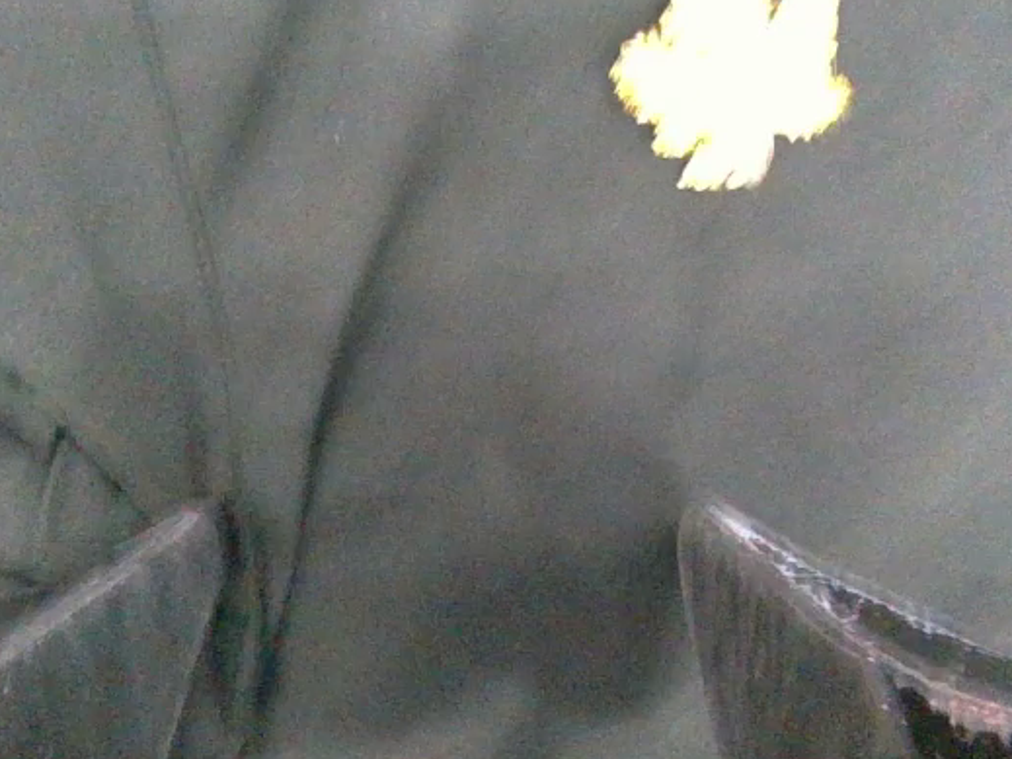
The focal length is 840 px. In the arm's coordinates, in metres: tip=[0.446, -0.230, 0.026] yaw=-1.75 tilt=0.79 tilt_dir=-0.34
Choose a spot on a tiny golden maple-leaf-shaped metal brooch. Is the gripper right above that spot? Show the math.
Tiny golden maple-leaf-shaped metal brooch: at (722, 77)
Going straight down, the gripper lands at: (446, 528)
Gap right in the picture ≈ 0.048 m
Gap up in the picture ≈ 0.080 m
Picture right, in the arm's axes = (cos(yaw), sin(yaw)) = (cos(-1.75), sin(-1.75)) = (-0.178, -0.984)
Picture up, in the arm's axes = (-sin(yaw), cos(yaw)) = (0.984, -0.178)
Move = gap right × picture right + gap up × picture up = 0.048 × (-0.178, -0.984) + 0.080 × (0.984, -0.178) = (0.070, -0.061) m
New position = tip + move = (0.446, -0.230) + (0.070, -0.061) = (0.516, -0.291) m
Distance to move = √(0.070² + (-0.061)²) = 0.093 m
Lined up (within 0.02 m)? 0.093 ≥ 0.02, so no
